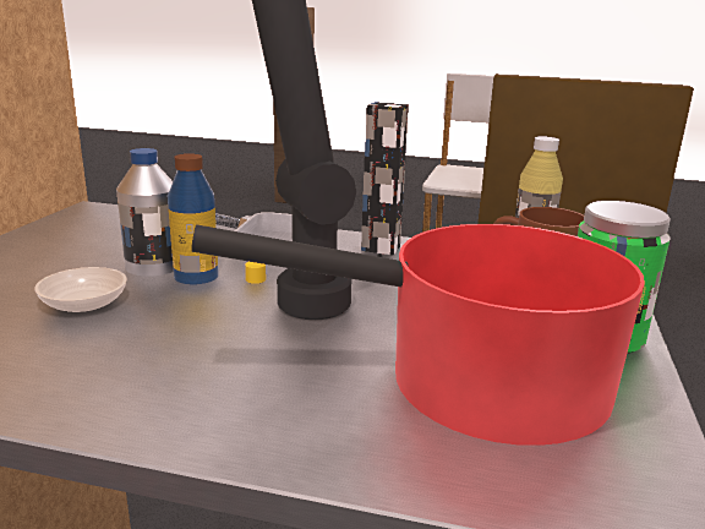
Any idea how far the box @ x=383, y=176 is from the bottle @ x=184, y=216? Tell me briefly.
Around 0.259 m.

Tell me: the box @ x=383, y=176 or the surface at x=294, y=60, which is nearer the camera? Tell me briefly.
Closer: the surface at x=294, y=60

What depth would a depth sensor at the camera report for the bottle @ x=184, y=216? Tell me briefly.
Depth: 0.729 m.

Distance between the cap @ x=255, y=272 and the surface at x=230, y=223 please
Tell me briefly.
Looks like 0.193 m.

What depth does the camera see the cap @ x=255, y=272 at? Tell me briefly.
0.762 m from the camera.

